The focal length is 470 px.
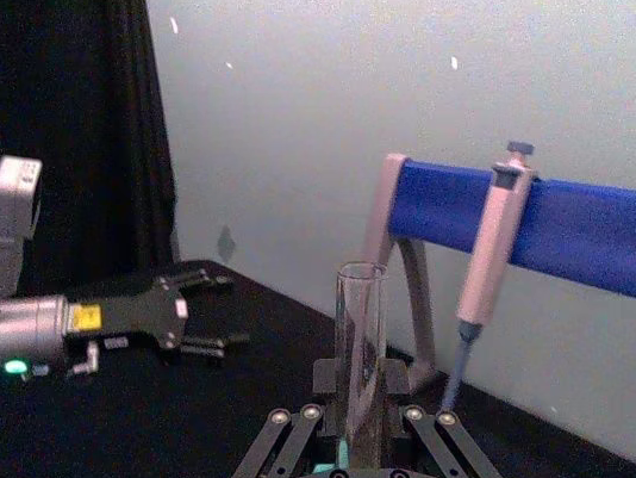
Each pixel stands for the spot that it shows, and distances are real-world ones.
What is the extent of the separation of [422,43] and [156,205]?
0.710 metres

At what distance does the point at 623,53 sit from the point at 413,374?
39.2 centimetres

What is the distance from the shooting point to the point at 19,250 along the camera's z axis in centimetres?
34.2

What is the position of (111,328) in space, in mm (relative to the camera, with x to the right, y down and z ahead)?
(-176, 76, 408)

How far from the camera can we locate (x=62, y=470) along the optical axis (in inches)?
17.03

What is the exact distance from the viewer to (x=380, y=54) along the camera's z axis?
560mm

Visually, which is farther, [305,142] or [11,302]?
[305,142]

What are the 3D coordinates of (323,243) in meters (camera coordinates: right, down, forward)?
(0.009, 0.007, 0.714)

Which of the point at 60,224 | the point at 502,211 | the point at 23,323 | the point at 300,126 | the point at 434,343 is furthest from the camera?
the point at 60,224

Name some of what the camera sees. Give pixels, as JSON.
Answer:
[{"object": "test tube", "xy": [360, 342]}]

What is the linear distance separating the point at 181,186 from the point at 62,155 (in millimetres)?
232

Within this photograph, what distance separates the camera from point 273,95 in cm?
72.8

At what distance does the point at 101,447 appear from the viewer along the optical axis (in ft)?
1.502

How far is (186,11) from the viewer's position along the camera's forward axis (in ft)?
2.835

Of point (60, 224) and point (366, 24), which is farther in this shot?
point (60, 224)

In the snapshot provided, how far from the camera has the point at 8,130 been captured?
0.869 meters

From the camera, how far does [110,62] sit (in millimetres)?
962

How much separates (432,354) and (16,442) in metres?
0.445
